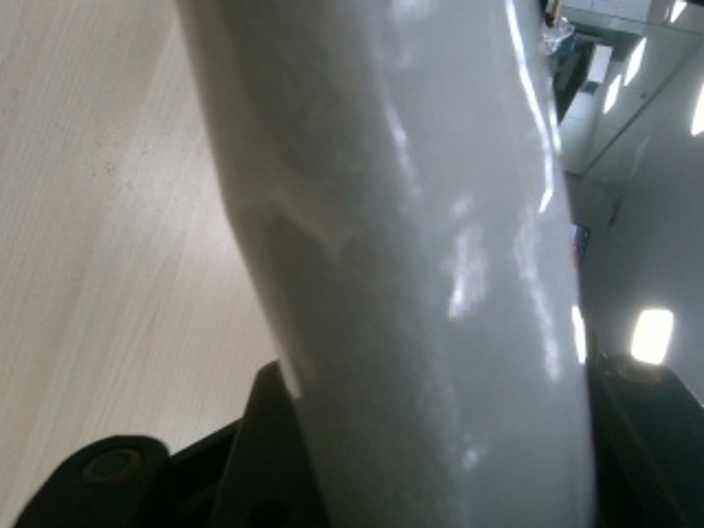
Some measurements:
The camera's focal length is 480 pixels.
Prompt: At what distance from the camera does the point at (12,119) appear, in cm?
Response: 18.5 centimeters

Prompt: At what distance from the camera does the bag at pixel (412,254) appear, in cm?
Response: 5.7 centimeters

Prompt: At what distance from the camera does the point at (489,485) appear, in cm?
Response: 5.9 centimeters

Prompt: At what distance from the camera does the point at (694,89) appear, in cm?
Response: 314.1 centimeters

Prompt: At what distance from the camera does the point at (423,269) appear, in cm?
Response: 5.7 centimeters

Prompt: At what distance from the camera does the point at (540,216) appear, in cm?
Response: 6.1 centimeters

